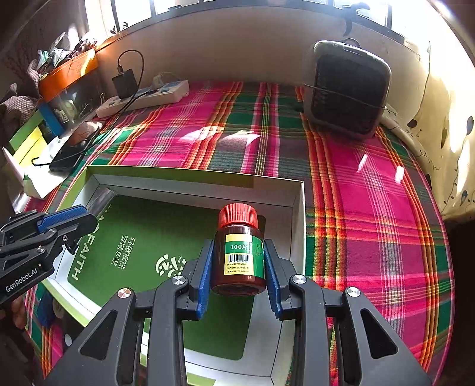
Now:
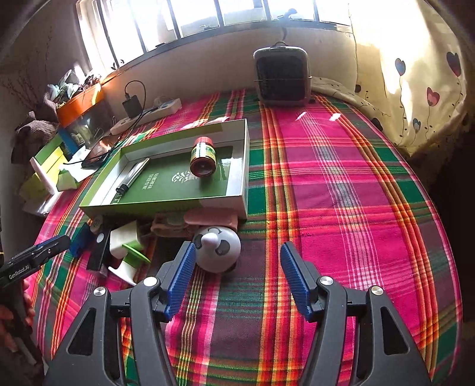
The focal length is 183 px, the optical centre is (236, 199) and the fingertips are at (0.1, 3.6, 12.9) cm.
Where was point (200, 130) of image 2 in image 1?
[219, 175]
